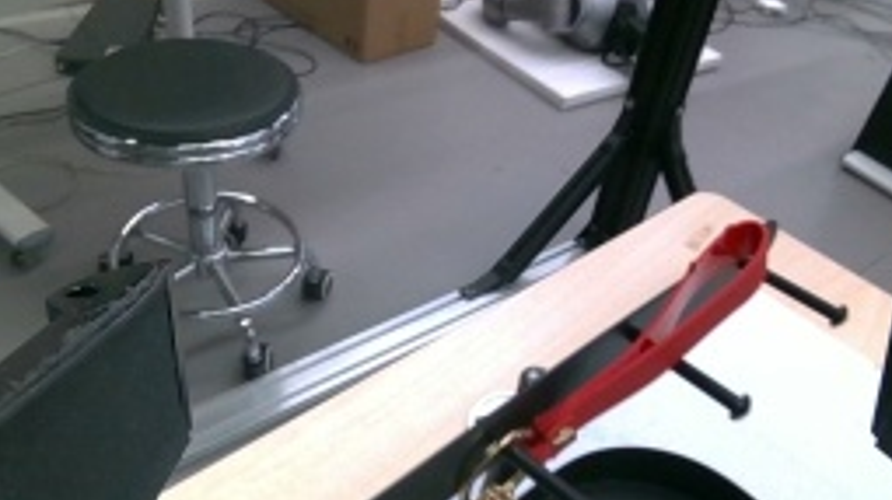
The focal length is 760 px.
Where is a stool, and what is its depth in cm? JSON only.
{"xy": [183, 106], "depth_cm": 100.5}
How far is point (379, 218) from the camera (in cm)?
161.3
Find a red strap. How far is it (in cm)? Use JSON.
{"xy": [736, 250], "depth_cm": 26.0}
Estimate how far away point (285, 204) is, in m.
1.611
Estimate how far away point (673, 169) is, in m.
1.446
